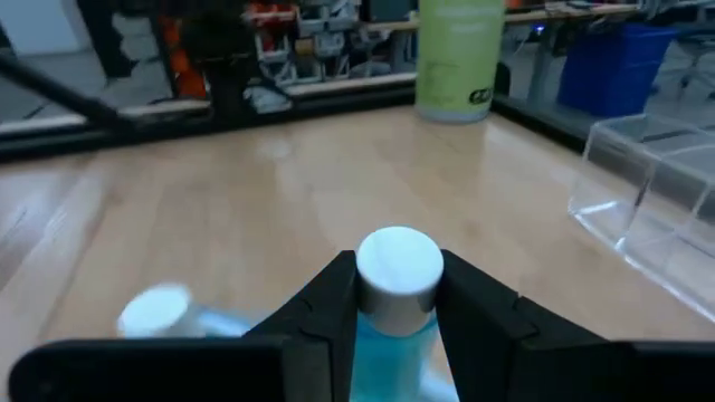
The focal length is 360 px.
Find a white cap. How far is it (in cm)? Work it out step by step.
Location: (400, 262)
Endpoints: (399, 227), (399, 335)
Apparent size = 335 - 227 = 108 px
Physical size: about 2.9 cm
Depth = focal length * physical size / apparent size = 360 * 2.9 / 108 = 9.7 cm
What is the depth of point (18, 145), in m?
0.443
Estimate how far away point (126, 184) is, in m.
0.384
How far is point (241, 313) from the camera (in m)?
0.233
